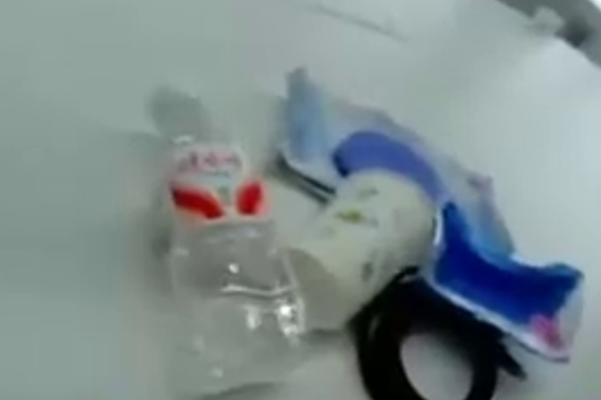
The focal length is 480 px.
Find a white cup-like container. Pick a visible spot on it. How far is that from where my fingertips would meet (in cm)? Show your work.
Where the fingertips would meet: at (297, 399), depth ≈ 12.4 cm
White cup-like container: at (372, 232), depth ≈ 25.1 cm
Forward = object depth − fingertip depth = 25.1 − 12.4 = 12.7 cm
Right of the fingertips ≈ 3.6 cm
Down from the fingertips ≈ -4.0 cm
Straight-line distance = √(forward² + right² + down²) = √(12.7² + 3.6² + (-4.0)²) = 13.8 cm
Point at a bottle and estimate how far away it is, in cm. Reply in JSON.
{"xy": [235, 289], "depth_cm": 22.3}
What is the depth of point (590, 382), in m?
0.37
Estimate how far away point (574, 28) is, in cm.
239.2
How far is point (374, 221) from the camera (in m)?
0.25
